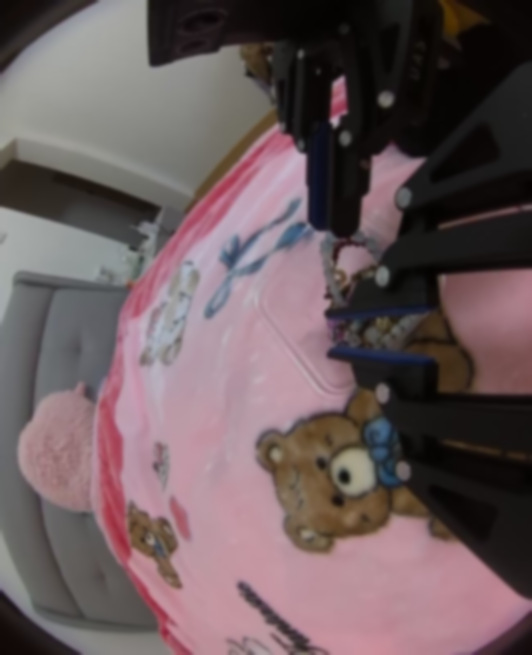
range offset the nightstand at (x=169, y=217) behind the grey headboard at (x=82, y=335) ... 34.5 centimetres
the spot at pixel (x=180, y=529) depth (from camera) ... 30.0 centimetres
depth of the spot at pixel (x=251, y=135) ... 160.1 centimetres
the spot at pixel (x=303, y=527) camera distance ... 18.1 centimetres
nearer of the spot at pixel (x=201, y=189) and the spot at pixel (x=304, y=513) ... The spot at pixel (x=304, y=513)
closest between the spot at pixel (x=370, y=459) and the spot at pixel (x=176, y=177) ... The spot at pixel (x=370, y=459)
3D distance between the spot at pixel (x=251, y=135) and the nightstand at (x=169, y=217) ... 118.3 centimetres
